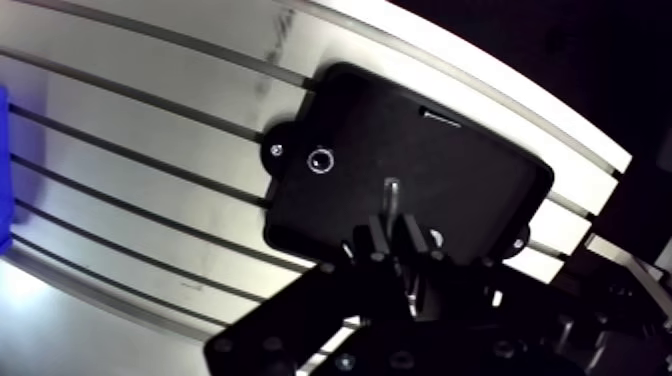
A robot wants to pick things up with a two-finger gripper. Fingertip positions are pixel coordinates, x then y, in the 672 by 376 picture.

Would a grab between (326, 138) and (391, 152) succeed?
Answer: No

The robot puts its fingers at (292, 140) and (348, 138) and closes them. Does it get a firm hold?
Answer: No

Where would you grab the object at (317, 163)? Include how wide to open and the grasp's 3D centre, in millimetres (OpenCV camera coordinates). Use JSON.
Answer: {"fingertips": [[293, 156], [349, 154]], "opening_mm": 39, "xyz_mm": [0, -26, 270]}

